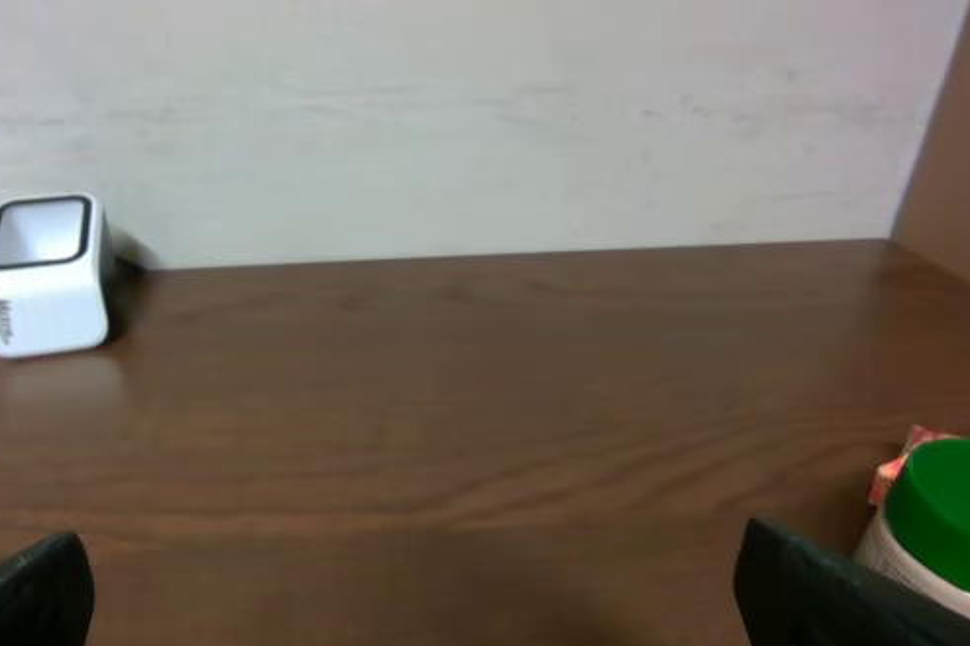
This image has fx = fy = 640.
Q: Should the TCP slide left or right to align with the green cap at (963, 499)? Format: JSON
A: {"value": "right"}
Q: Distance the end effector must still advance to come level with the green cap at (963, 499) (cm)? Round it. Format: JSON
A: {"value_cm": 11}
